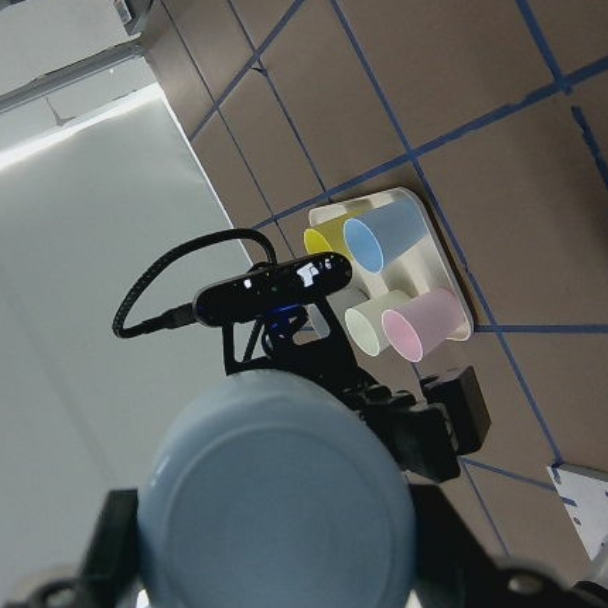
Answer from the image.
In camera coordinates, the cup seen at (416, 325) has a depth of 820 mm.
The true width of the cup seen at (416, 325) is 65 mm.
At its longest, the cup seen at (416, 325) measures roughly 103 mm.
